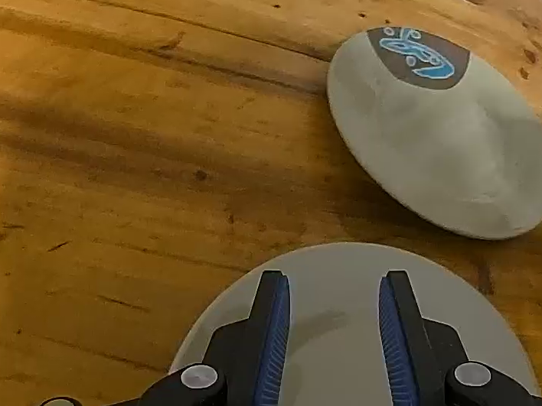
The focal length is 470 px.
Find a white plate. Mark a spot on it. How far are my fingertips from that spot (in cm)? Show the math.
Where the fingertips would meet: at (328, 289), depth ≈ 13.1 cm
White plate: at (445, 134), depth ≈ 26.5 cm
Forward = object depth - fingertip depth = 26.5 - 13.1 = 13.4 cm
Right of the fingertips ≈ 6.7 cm
Down from the fingertips ≈ -5.3 cm
Distance = sqrt(forward^2 + right^2 + down^2) = sqrt(13.4^2 + 6.7^2 + (-5.3)^2) = 15.9 cm
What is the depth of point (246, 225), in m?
0.20
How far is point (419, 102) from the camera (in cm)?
27.1
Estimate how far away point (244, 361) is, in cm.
8.5
